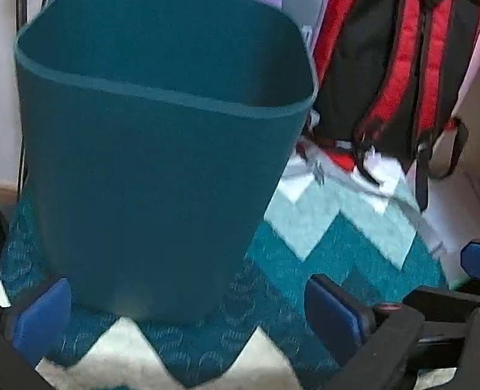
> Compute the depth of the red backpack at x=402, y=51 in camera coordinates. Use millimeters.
663 millimeters
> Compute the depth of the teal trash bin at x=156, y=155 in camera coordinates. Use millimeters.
299 millimeters
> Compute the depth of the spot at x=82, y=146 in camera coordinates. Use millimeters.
296 millimeters
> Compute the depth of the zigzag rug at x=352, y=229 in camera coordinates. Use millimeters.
652 millimeters
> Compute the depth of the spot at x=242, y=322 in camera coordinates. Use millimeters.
506 millimeters
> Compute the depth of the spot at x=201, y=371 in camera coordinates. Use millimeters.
464 millimeters
